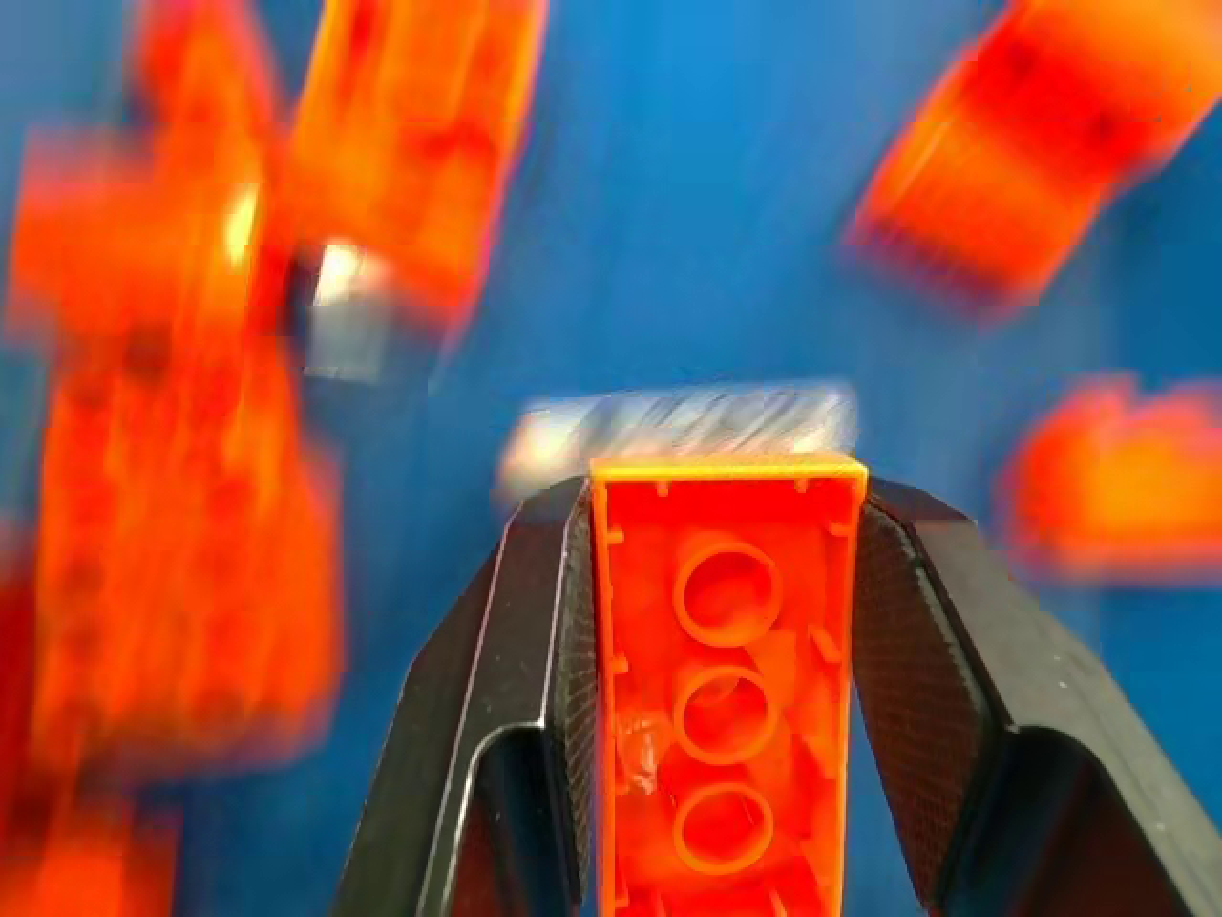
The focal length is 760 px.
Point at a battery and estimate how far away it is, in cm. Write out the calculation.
Position in the image: (678, 419)
Endpoints: (501, 458), (854, 401)
Size in the image = √((854 - 501)² + (458 - 401)²) = 358 px
Physical size ≈ 5.8 cm
Depth = focal length × physical size / size in the image = 760 × 5.8 / 358 = 12.3 cm
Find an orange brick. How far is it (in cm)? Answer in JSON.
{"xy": [726, 705], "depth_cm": 9.2}
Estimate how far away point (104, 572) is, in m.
0.099
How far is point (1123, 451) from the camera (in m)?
0.126
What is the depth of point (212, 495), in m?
0.104
